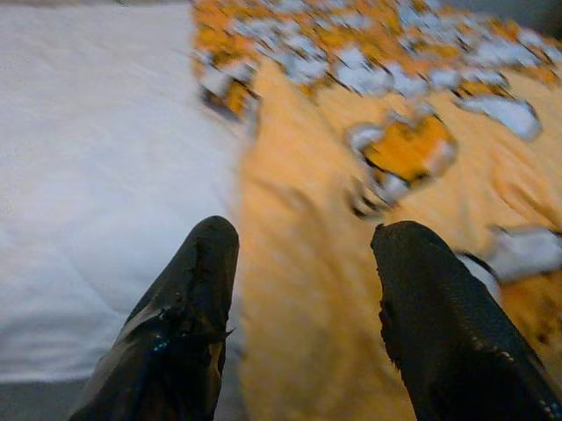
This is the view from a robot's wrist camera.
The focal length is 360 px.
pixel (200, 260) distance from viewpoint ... 0.076m.
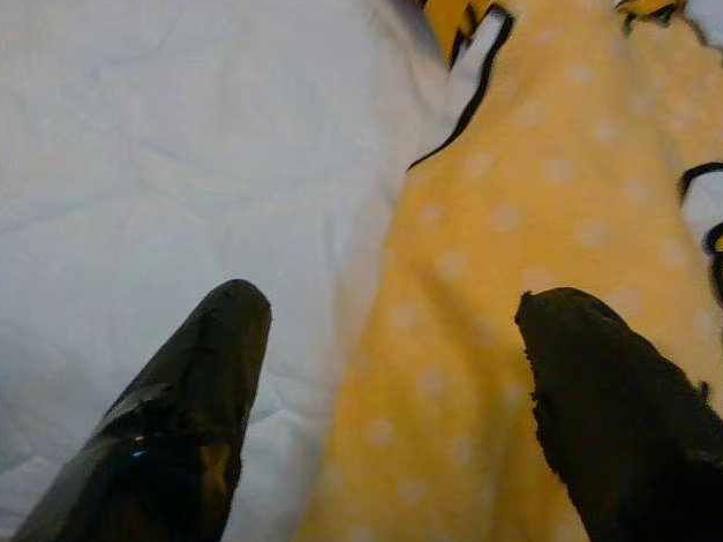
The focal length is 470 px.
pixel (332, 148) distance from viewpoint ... 0.254m.
